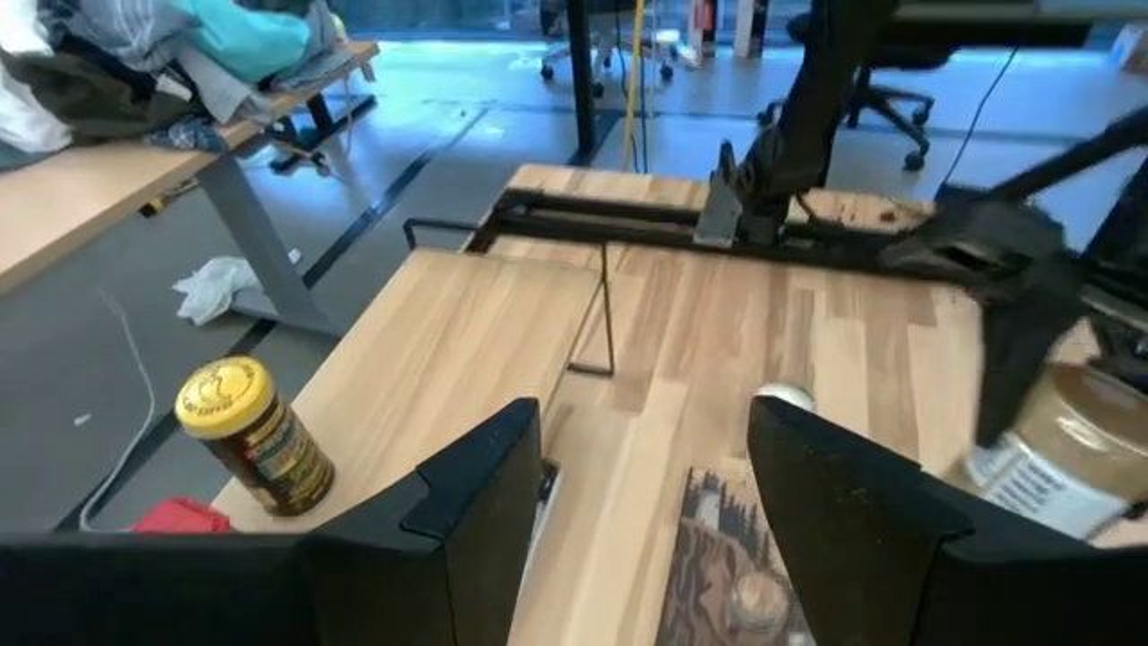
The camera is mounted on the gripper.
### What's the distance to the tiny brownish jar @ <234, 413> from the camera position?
31.0 centimeters

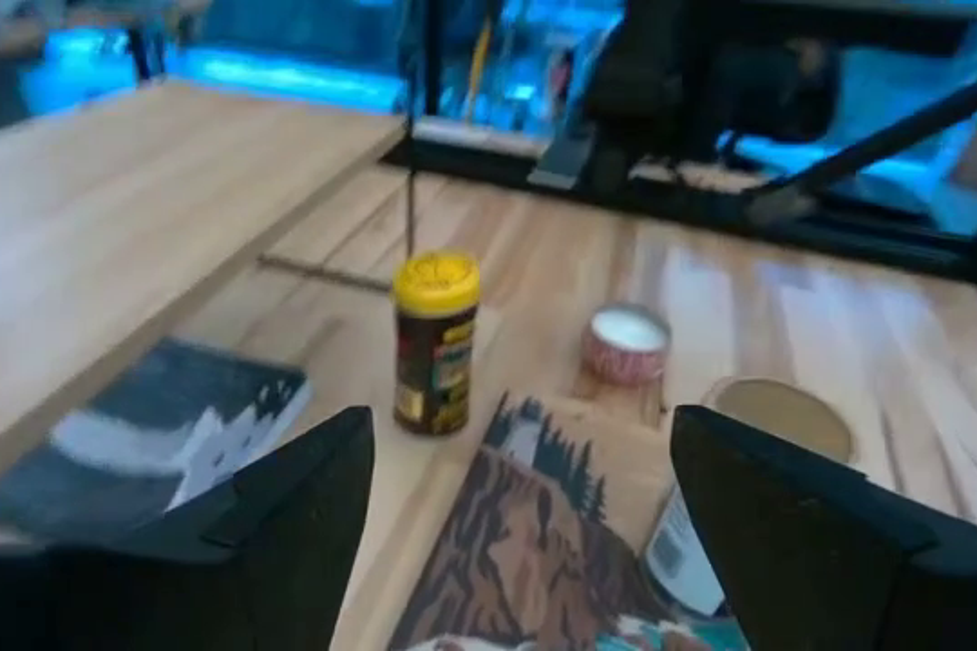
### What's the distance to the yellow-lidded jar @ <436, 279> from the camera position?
30.5 centimeters

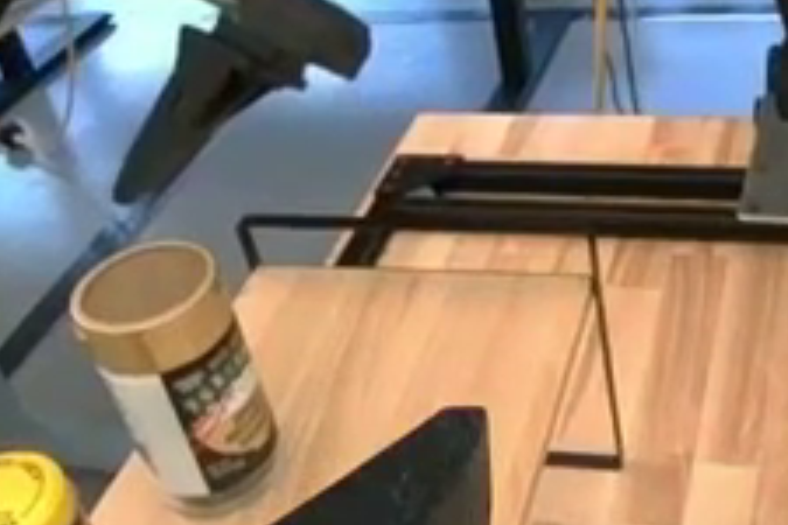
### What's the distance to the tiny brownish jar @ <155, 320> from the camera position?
43.3 centimeters

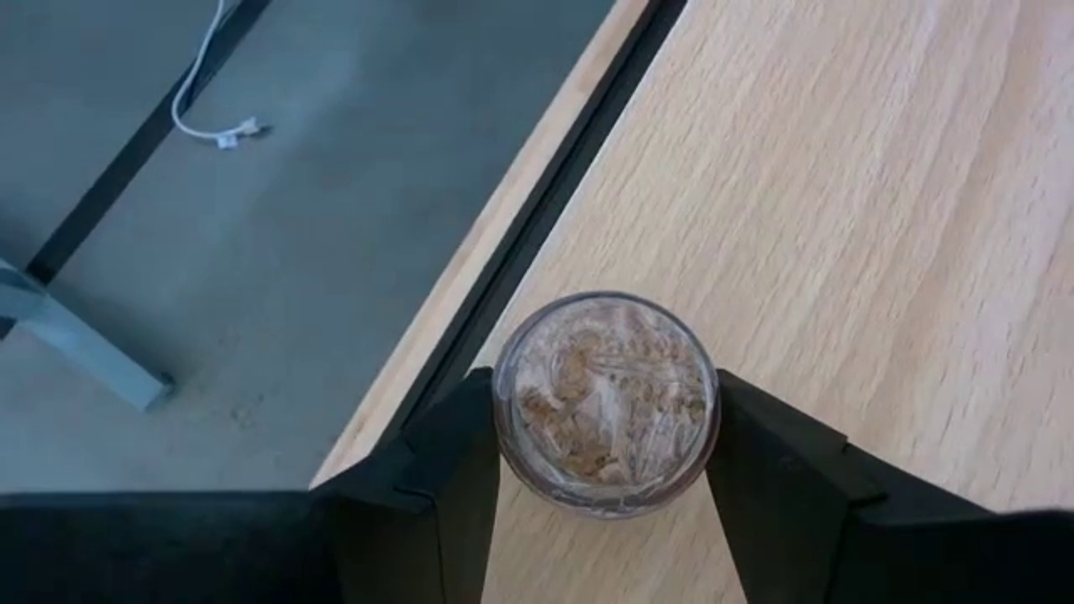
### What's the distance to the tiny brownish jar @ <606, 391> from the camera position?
9.1 centimeters

